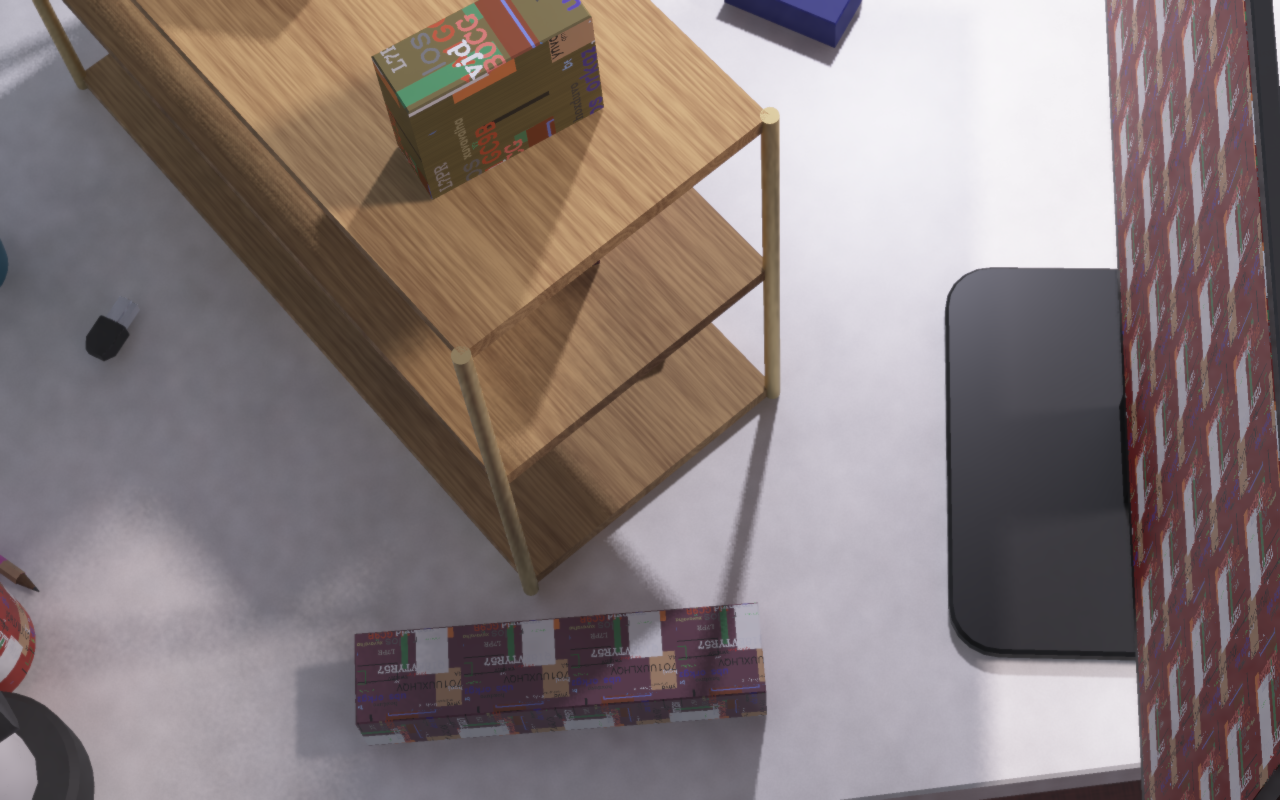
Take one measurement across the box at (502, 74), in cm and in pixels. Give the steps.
Physical span ≈ 9.3 cm
Edges: (394, 132), (592, 26)
Span in pixels = √((592 - 394)² + (132 - 26)²) = 225 px
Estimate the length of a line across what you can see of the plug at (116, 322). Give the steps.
Physical span ≈ 3.7 cm
Edges: (94, 356), (130, 301)
Span in pixels = √((130 - 94)² + (356 - 301)²) = 66 px
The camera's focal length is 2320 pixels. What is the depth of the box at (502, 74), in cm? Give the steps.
Distance from the camera = focal length · physical span / span in pixels = 2320 · 9.3 / 225 = 95.9 cm
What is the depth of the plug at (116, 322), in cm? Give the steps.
Distance from the camera = focal length · physical span / span in pixels = 2320 · 3.7 / 66 = 130.1 cm
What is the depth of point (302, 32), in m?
1.015
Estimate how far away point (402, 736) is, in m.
1.170
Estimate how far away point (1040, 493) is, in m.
1.206
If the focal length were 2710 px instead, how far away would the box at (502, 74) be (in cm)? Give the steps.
Distance from the camera = focal length · physical span / span in pixels = 2710 · 9.3 / 225 = 112.0 cm
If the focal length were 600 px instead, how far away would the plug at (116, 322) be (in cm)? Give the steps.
Distance from the camera = focal length · physical span / span in pixels = 600 · 3.7 / 66 = 33.6 cm
